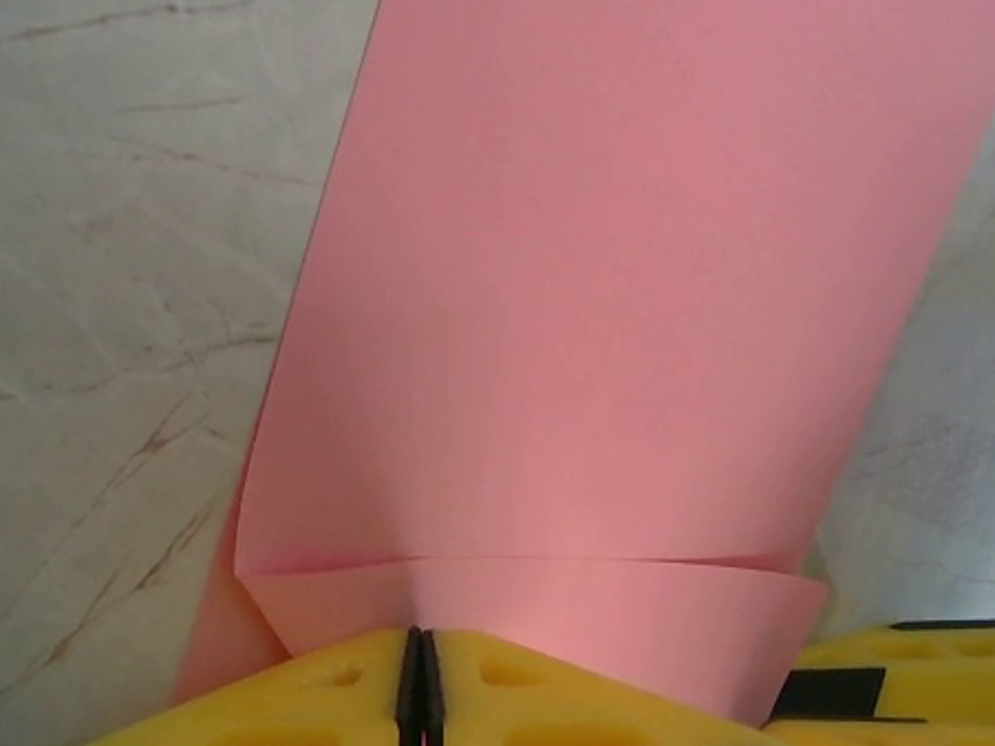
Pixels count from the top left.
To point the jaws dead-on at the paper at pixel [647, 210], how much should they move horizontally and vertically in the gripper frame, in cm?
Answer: 2.5 centimetres to the right, 4.4 centimetres up
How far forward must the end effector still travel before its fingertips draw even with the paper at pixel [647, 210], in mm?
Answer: 24 millimetres
